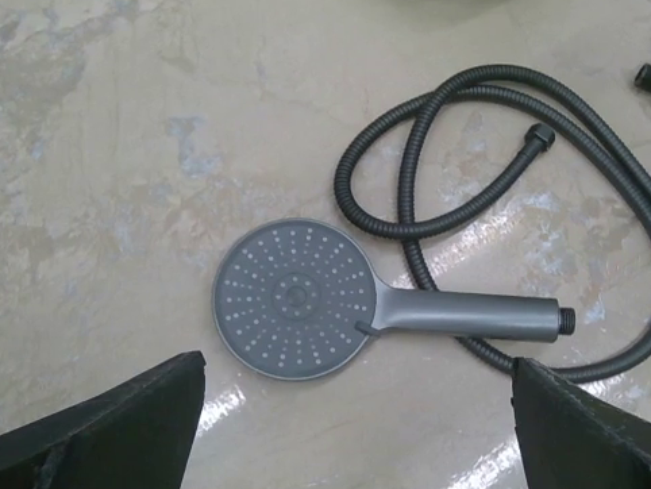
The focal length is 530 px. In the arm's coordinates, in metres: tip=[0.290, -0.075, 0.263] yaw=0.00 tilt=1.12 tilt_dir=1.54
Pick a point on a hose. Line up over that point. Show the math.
Hose: pixel (484, 76)
Spot straight below the gripper: (346, 400)
Error right in the image ≈ 0.110 m
Error up in the image ≈ 0.268 m
Image right, in the arm's axes = (cos(yaw), sin(yaw)) = (cos(0.00), sin(0.00)) = (1.000, 0.000)
Image up, in the arm's axes = (-sin(yaw), cos(yaw)) = (0.000, 1.000)
Move = error right × image right + error up × image up = 0.110 × (1.000, 0.000) + 0.268 × (0.000, 1.000) = (0.110, 0.268) m
New position = tip + move = (0.290, -0.075) + (0.110, 0.268) = (0.400, 0.193) m
Length of the move = √(0.110² + 0.268²) = 0.290 m
Lined up to begin with (within 0.02 m)? 0.290 ≥ 0.02, so no
